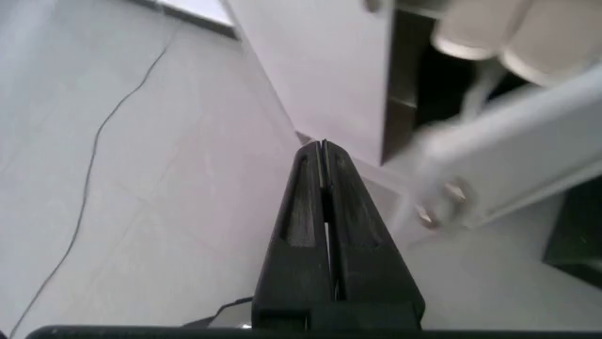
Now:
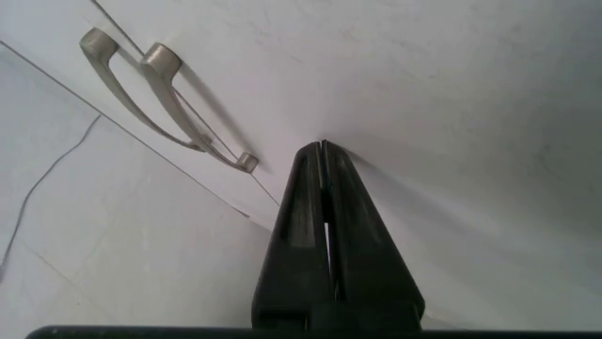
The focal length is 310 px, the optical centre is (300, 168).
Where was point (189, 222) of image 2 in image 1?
[251, 154]
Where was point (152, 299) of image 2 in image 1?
[221, 216]
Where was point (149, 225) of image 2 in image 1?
[214, 156]
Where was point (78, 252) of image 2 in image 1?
[150, 178]
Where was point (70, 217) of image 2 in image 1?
[140, 149]
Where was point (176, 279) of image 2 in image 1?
[241, 199]
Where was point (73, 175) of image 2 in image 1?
[140, 114]
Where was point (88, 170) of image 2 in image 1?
[154, 110]
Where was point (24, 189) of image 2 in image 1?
[96, 125]
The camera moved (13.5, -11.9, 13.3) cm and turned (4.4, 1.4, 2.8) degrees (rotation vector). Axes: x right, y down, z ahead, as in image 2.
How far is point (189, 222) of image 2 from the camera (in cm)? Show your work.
In image 1: (251, 154)
Lens distortion: small
Without the rotation = (251, 154) rotated by (-4.4, -1.4, -2.8) degrees = (243, 180)
Disparity in x = 243 − 189 = 54 px
Pixels from centre = 243 − 300 = -57 px
Depth = (focal length × move right − pixels from centre × move ahead) / disparity = (310 × 13.5 − (-57) × 13.3) / 54 = (4185 − (-758.1)) / 54 = 4943.1 / 54 = 91.5 cm
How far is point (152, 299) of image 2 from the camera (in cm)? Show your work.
In image 1: (221, 216)
Lens distortion: small
Without the rotation = (221, 216) rotated by (-4.4, -1.4, -2.8) degrees = (215, 245)
Disparity in x = 215 − 152 = 63 px
Pixels from centre = 215 − 300 = -85 px
Depth = (focal length × move right − pixels from centre × move ahead) / disparity = (310 × 13.5 − (-85) × 13.3) / 63 = (4185 − (-1130.5)) / 63 = 5315.5 / 63 = 84.4 cm
